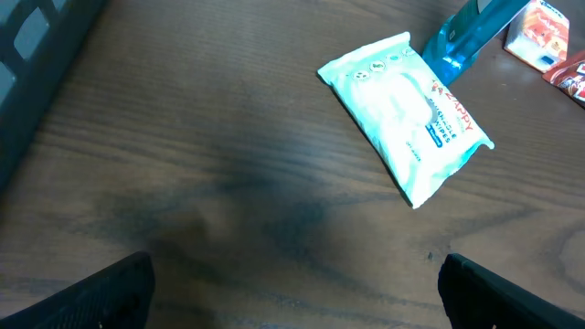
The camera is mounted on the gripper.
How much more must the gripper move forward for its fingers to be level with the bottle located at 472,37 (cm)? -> 17.9 centimetres
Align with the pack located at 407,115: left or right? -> right
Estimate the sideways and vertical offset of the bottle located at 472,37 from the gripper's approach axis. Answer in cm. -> 13.8 centimetres right, 6.1 centimetres up
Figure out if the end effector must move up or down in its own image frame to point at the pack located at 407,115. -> up
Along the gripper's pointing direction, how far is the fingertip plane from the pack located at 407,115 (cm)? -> 13.7 centimetres
